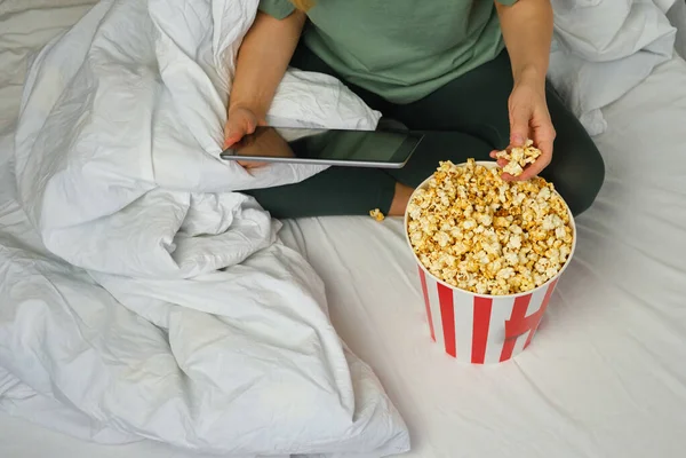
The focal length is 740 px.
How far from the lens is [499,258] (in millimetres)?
787

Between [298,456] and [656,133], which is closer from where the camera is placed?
[298,456]

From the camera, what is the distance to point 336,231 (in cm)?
108

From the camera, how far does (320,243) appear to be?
3.51 feet

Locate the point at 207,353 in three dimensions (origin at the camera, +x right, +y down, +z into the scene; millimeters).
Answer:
(-154, 141, 844)

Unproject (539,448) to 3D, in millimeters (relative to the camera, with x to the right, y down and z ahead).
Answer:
(221, 247, 834)

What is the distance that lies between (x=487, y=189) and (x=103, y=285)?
0.50 metres

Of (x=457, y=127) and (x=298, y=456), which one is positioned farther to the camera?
(x=457, y=127)

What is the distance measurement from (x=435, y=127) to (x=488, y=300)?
0.39 metres

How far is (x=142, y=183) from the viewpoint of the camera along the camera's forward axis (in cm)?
92

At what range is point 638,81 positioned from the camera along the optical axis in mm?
1174

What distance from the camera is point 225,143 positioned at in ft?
3.05

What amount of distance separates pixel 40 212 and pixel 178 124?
0.20 meters

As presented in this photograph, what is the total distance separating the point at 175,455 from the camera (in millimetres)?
846

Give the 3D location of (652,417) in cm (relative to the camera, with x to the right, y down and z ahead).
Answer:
(35, 22, 85)

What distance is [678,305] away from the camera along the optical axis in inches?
36.9

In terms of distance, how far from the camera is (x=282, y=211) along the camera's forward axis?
3.49ft

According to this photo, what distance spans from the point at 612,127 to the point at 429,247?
50 centimetres

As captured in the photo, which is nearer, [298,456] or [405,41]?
[298,456]

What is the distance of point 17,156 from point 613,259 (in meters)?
0.84

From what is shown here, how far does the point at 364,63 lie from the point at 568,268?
0.41 metres
